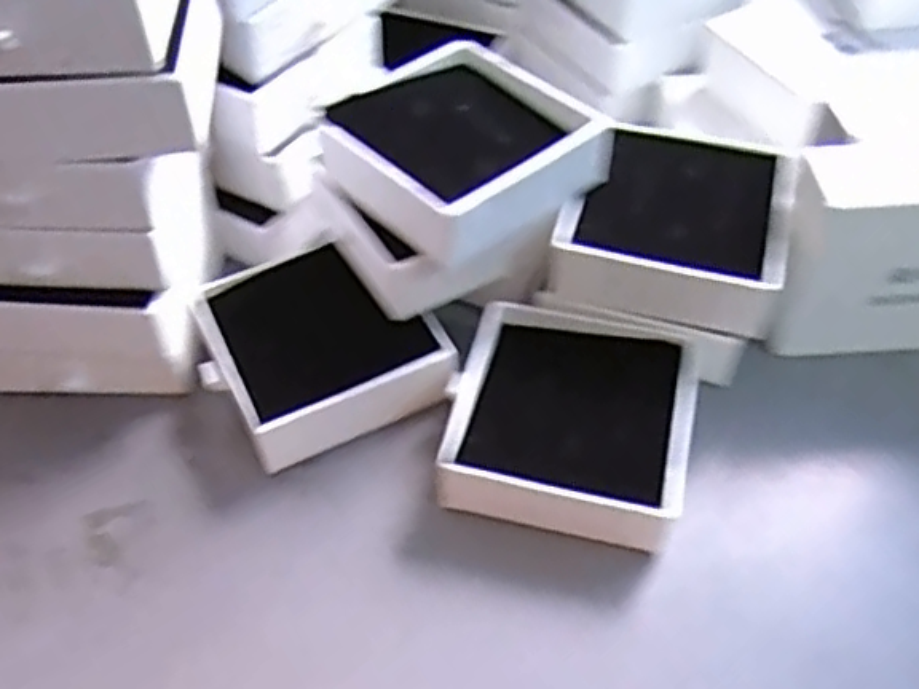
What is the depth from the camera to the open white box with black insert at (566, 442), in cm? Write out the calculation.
Opposite edges: (454, 396), (690, 449)
Physical size across the view ≈ 9.9 cm
Size in the image = √((690 - 454)² + (449 - 396)²) = 242 px
Focal length ≈ 920 px
Distance from the camera = focal length × physical size / size in the image = 920 × 9.9 / 242 = 37.6 cm
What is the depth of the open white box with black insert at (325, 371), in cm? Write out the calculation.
Opposite edges: (232, 398), (432, 313)
Physical size across the view ≈ 9.5 cm
Size in the image = √((432 - 232)² + (398 - 313)²) = 217 px
Distance from the camera = focal length × physical size / size in the image = 920 × 9.5 / 217 = 40.3 cm
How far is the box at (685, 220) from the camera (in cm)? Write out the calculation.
Opposite edges: (560, 214), (787, 255)
Physical size across the view ≈ 10.0 cm
Size in the image = √((787 - 560)² + (255 - 214)²) = 231 px
Distance from the camera = focal length × physical size / size in the image = 920 × 10.0 / 231 = 39.8 cm
